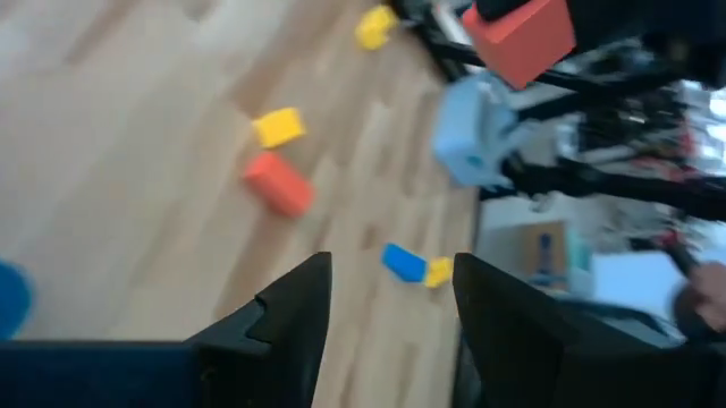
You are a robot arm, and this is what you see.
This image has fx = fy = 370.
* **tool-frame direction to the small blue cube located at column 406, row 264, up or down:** down
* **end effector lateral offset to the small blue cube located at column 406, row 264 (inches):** 2 right
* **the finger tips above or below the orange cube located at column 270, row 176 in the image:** below
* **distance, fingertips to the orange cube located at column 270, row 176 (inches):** 10
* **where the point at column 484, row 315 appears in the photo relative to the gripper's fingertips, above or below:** below
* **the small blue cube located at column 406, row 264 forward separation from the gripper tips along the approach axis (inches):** 14
